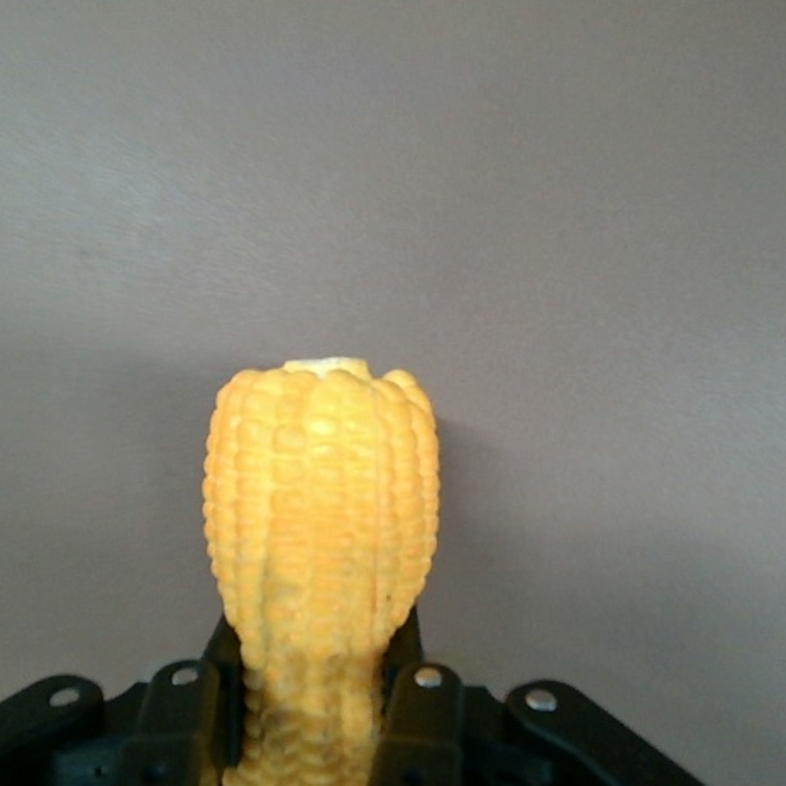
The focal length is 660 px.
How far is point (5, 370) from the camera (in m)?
0.192
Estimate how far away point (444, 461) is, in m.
0.187
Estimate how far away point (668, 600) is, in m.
0.185
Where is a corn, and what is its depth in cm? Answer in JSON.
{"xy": [322, 448], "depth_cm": 12.4}
